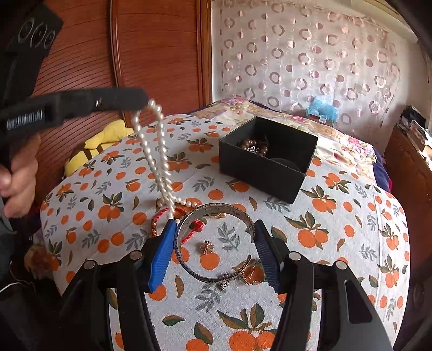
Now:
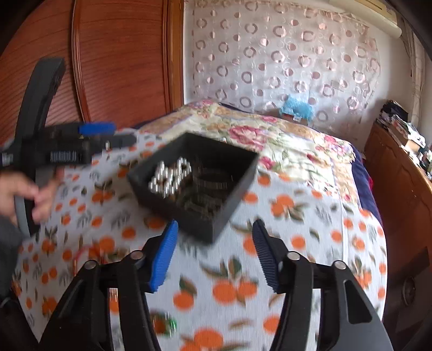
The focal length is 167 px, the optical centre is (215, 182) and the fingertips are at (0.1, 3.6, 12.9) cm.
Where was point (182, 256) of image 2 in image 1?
[269, 211]
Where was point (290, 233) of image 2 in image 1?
[341, 199]
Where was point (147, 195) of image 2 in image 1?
[242, 156]
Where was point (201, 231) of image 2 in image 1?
[286, 189]
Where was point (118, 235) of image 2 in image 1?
[204, 197]
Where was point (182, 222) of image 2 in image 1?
[273, 180]
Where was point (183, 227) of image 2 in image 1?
[268, 188]
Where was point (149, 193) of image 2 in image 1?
[247, 153]
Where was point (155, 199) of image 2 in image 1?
[252, 160]
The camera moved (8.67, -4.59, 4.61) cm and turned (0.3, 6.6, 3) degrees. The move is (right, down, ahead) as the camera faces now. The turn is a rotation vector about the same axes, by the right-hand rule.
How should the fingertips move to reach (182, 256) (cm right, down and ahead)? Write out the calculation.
Same point in image 1: (269, 211)
Lens distortion: too large to triangulate
Depth ~ 17.0 cm
Right of the camera ~ -3.7 cm
Down from the camera ~ 8.3 cm
Offset = (right, down, depth) - fingertips = (-3.7, 8.3, 17.0) - (0.1, 3.6, 12.9) = (-3.8, 4.7, 4.1) cm
Would the fingertips close on that exact spot? no
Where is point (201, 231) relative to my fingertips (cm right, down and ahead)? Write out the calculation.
Same point in image 1: (286, 189)
Lens distortion: too large to triangulate
Depth ~ 16.3 cm
Right of the camera ~ -1.4 cm
Down from the camera ~ 5.0 cm
Offset = (right, down, depth) - fingertips = (-1.4, 5.0, 16.3) - (0.1, 3.6, 12.9) = (-1.5, 1.4, 3.4) cm
Would the fingertips close on that exact spot? no
